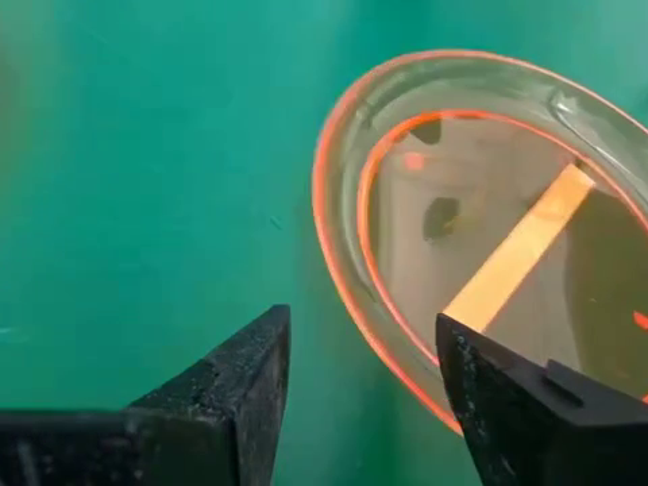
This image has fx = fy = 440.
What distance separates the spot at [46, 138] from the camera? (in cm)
12.9 cm
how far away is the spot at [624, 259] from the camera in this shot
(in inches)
6.3 in
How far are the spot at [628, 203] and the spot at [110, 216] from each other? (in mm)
190 mm
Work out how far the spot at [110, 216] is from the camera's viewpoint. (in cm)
12.1 cm
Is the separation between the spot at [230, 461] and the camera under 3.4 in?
Yes
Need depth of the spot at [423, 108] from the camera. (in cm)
17.5 cm
